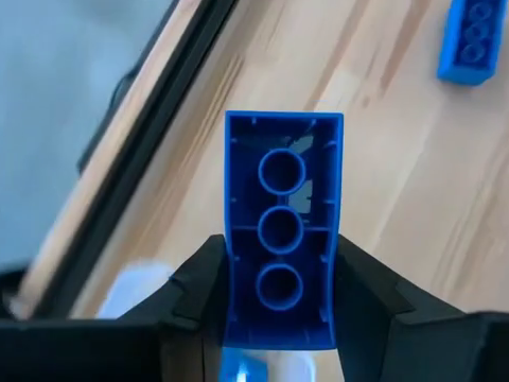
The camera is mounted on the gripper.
Q: If I'm looking through this camera, how far away is the small blue plastic brick seen at <283, 144>?
A: About 99 mm
Q: The small blue plastic brick seen at <283, 144> — real length?
A: About 62 mm
Q: I'd like to know the width of the small blue plastic brick seen at <283, 144>.
A: About 29 mm
